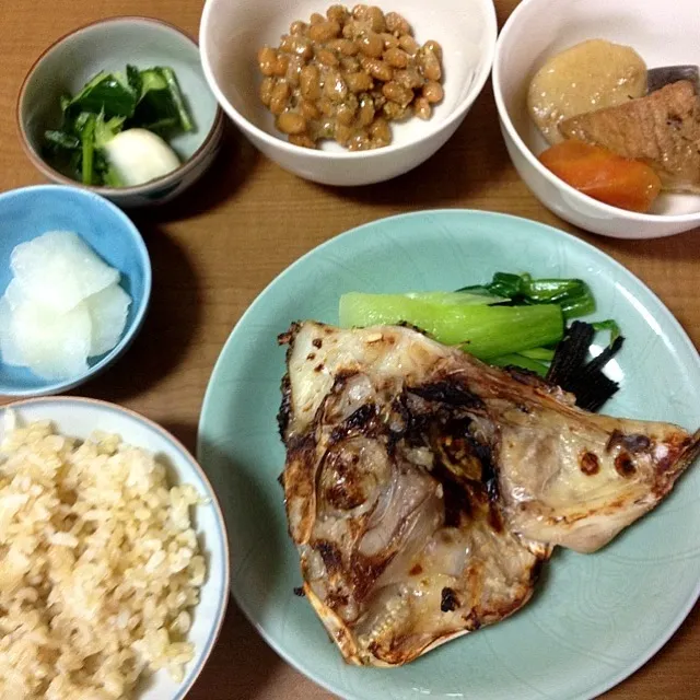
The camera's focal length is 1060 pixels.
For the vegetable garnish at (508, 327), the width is 4 centimeters.
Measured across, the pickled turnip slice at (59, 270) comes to 5 centimeters.
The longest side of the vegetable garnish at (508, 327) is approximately 12 centimeters.
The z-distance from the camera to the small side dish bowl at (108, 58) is 50 centimeters.
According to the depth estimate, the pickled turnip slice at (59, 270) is 45 centimeters from the camera.
